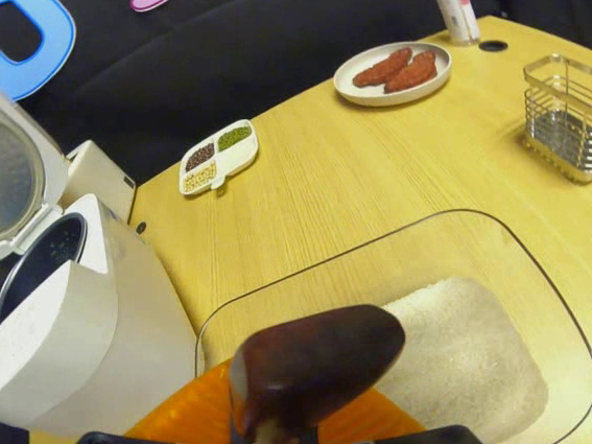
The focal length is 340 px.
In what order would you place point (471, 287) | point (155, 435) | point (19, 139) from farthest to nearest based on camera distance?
point (19, 139), point (471, 287), point (155, 435)

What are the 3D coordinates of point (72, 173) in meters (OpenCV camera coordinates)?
(-0.369, -0.088, 0.461)

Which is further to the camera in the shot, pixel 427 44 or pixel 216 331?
pixel 427 44

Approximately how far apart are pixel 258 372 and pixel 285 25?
29.02 inches

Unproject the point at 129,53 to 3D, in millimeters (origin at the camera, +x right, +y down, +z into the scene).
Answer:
(-334, -390, 543)

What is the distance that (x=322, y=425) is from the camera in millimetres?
86

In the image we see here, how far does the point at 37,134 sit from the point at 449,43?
0.726m

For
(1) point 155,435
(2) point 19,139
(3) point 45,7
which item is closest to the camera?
(1) point 155,435

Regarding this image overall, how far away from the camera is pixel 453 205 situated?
1.016ft

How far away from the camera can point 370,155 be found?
1.369 feet

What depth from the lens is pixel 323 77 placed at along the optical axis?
705 millimetres

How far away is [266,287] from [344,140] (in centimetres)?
26.2

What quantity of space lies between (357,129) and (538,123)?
261 millimetres

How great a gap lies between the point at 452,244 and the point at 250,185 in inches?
12.02

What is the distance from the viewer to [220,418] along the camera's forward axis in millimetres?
88

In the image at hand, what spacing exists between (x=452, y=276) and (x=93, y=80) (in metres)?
0.735

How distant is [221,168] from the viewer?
523mm

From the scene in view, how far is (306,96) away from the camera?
2.007 ft

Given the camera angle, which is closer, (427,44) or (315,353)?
(315,353)

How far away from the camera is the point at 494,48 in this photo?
0.462 m

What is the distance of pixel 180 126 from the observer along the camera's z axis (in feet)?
2.258

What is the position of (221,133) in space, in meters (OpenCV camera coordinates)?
(-0.142, -0.195, 0.613)

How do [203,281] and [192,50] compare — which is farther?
[192,50]
